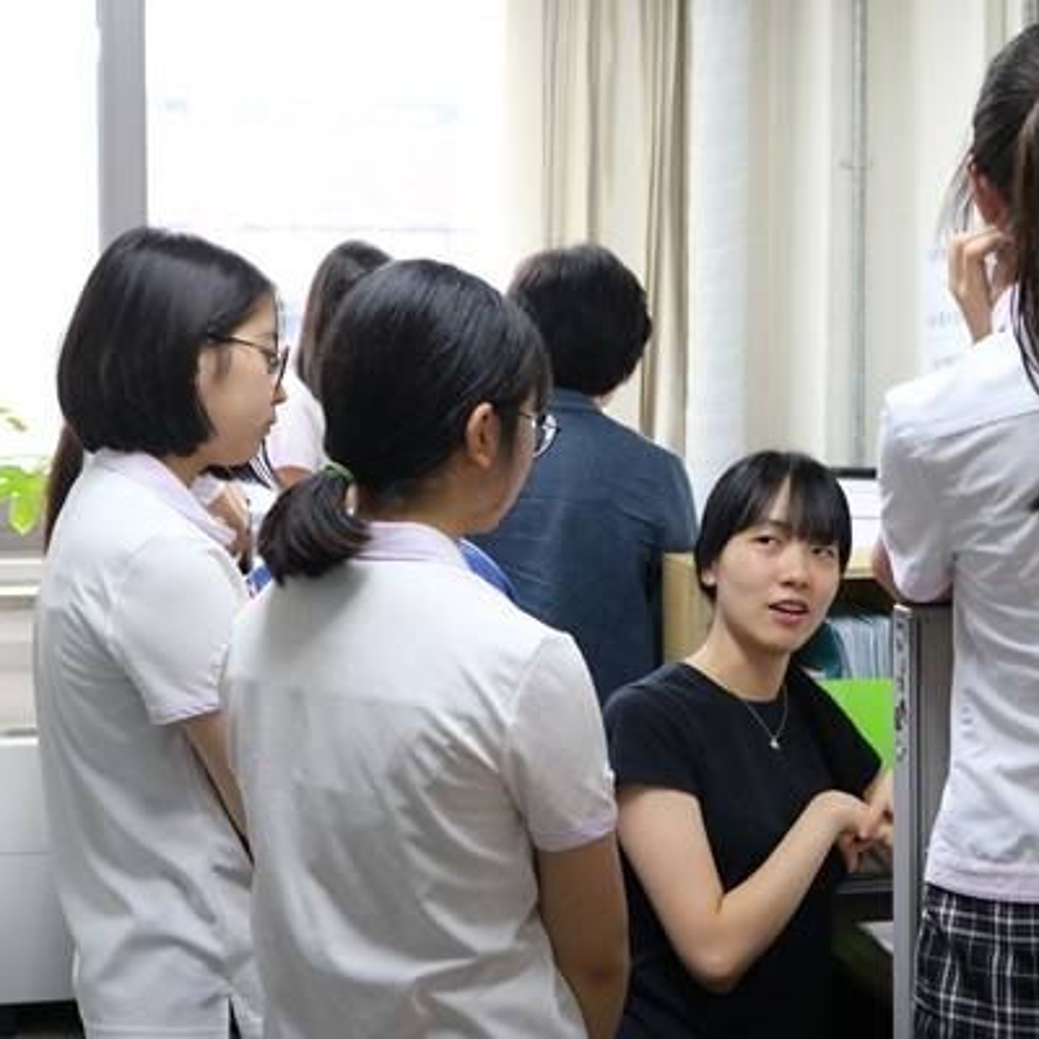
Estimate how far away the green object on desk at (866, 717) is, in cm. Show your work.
Endpoints: (825, 678), (891, 764)
Real span ≈ 13.5 cm
Span in the image = √((891 - 825)² + (764 - 678)²) = 108 px
Focal length ≈ 1800 px
Depth = focal length · real span / span in the image = 1800 · 13.5 / 108 = 225.0 cm
